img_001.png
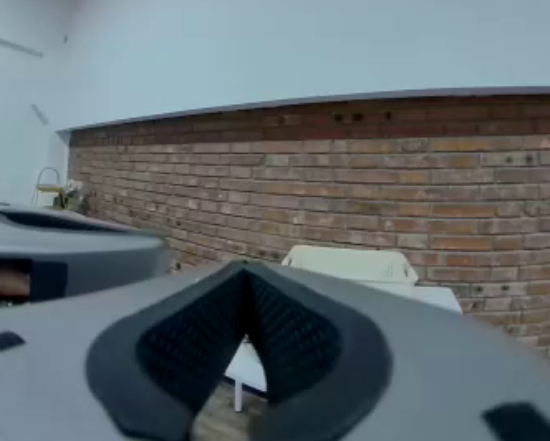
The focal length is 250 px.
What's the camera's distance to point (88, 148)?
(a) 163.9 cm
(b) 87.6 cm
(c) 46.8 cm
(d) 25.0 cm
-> (a) 163.9 cm
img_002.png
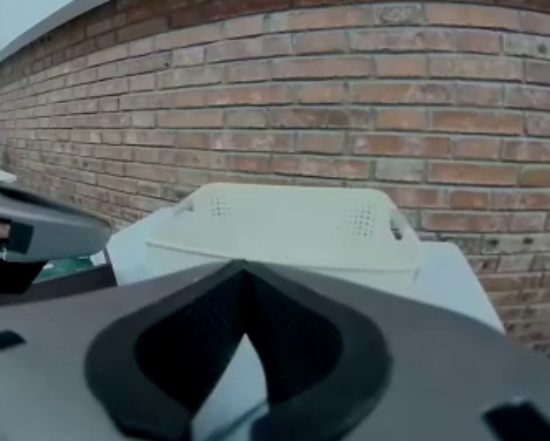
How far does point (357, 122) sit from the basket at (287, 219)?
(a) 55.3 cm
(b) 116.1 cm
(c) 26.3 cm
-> (c) 26.3 cm
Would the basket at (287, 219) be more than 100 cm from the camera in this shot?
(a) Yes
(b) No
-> (b) No
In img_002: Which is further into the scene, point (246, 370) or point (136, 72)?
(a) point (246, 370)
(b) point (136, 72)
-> (b) point (136, 72)
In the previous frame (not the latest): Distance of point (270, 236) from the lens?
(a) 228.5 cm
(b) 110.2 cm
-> (b) 110.2 cm
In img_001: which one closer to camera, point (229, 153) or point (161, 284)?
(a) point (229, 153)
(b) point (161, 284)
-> (b) point (161, 284)
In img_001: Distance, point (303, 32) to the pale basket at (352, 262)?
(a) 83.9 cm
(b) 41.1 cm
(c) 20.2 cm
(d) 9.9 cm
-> (a) 83.9 cm
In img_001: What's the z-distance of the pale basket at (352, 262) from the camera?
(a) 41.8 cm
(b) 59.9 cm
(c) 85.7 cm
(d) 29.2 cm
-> (c) 85.7 cm
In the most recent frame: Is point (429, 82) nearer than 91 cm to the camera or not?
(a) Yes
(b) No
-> (a) Yes
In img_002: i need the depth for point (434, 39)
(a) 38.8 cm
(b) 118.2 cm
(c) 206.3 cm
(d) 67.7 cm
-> (a) 38.8 cm
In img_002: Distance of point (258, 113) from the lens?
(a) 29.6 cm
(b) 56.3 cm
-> (b) 56.3 cm
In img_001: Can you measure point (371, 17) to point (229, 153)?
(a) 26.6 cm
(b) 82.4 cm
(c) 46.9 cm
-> (b) 82.4 cm
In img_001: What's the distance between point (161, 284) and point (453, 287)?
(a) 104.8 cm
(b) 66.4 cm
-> (a) 104.8 cm
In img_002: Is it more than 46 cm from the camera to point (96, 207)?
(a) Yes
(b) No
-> (a) Yes
